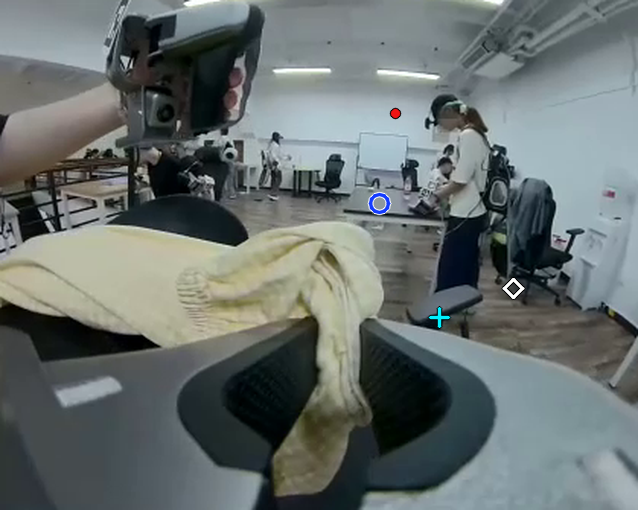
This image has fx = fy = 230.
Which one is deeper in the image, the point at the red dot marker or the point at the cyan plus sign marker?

point at the red dot marker

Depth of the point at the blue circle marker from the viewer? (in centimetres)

181

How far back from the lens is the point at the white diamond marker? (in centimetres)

189

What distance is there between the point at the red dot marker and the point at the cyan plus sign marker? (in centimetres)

515

